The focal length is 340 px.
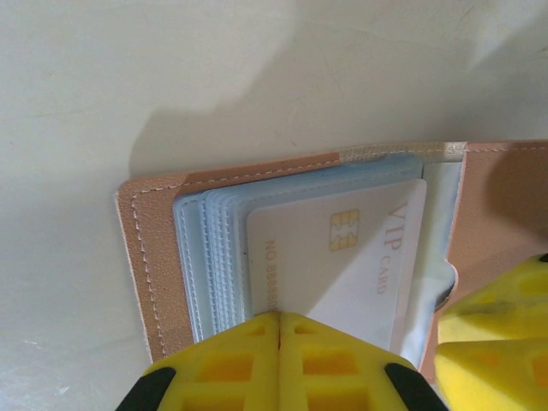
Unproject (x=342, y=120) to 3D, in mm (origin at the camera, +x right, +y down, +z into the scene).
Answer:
(19, -24, 95)

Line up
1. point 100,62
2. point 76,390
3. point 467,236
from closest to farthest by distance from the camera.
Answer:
1. point 100,62
2. point 76,390
3. point 467,236

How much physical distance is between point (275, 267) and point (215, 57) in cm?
5.3

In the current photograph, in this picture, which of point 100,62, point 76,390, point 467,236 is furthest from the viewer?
point 467,236

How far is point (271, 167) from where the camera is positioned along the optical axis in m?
0.089

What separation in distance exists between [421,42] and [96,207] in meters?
0.098

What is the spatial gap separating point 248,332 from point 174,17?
0.234 ft

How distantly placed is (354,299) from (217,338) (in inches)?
1.93

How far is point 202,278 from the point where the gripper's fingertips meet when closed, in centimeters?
2.6

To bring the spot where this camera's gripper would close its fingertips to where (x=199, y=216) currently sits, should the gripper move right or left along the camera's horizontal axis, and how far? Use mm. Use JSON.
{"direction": "left", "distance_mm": 20}

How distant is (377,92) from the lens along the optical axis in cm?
9.6

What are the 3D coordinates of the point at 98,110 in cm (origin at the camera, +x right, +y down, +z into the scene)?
(-3.7, -2.0, 7.1)

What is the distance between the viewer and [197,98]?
78 mm

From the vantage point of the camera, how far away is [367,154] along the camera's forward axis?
0.331ft

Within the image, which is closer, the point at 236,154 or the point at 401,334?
the point at 236,154

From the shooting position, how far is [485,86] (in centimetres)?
11.2

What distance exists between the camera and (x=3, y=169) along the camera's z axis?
0.068 m

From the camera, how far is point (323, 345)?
0.071 m

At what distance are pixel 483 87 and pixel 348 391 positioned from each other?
10.6 cm

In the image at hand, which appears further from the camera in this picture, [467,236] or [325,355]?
[467,236]

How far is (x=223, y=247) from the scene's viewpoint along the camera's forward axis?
0.084 meters

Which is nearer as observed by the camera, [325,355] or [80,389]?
[325,355]

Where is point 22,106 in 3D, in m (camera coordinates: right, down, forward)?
(-0.049, -0.019, 0.065)

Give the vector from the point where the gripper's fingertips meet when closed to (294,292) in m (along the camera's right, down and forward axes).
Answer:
(0.004, -0.010, 0.001)

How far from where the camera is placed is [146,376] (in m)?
0.061

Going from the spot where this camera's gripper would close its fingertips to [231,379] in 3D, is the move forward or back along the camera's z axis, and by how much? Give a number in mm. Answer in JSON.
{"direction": "back", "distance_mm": 23}
